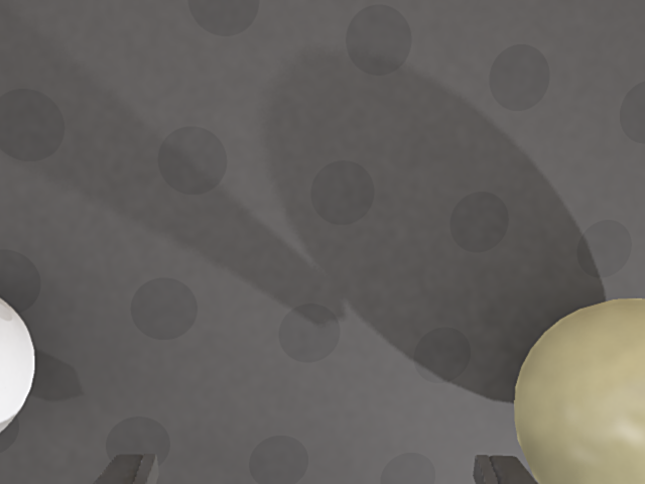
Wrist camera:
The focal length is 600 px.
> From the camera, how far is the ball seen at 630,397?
0.092 meters
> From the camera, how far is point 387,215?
0.116 meters
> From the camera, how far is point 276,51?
0.106 meters
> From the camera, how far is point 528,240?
0.122 meters
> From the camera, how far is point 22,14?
0.098 meters
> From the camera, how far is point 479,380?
0.127 meters
